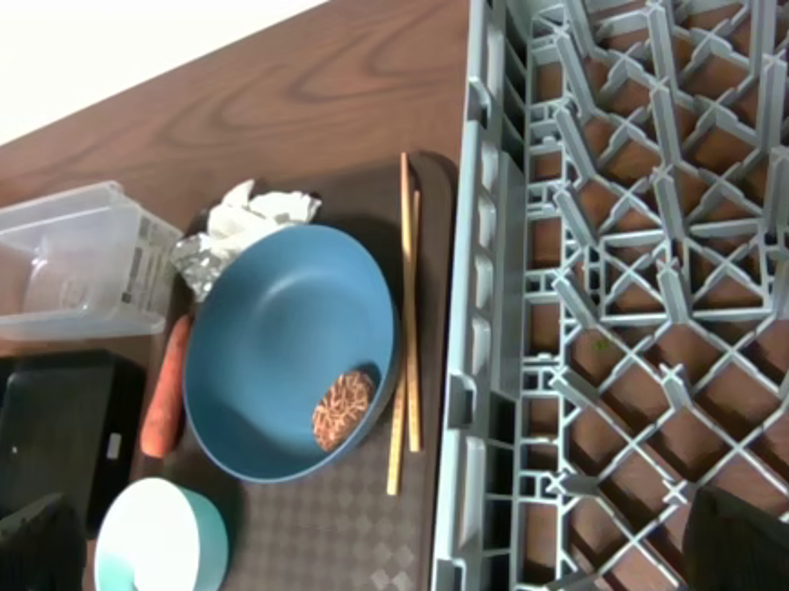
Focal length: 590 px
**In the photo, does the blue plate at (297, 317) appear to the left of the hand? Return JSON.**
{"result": true}

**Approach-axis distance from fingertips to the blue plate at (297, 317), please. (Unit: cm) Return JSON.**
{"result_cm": 39.5}

